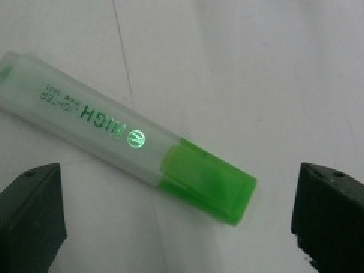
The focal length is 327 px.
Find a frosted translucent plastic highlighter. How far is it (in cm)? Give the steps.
Pixel: (122, 138)
Endpoints: (108, 162), (134, 112)
Size in the image = sqrt((134 - 108)**2 + (162 - 112)**2) = 56 px
Real size ~ 2.4 cm
Distance = focal length * real size / size in the image = 327 * 2.4 / 56 = 14.0 cm
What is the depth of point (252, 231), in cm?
15.6
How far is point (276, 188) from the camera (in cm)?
16.1
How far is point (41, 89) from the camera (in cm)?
13.3
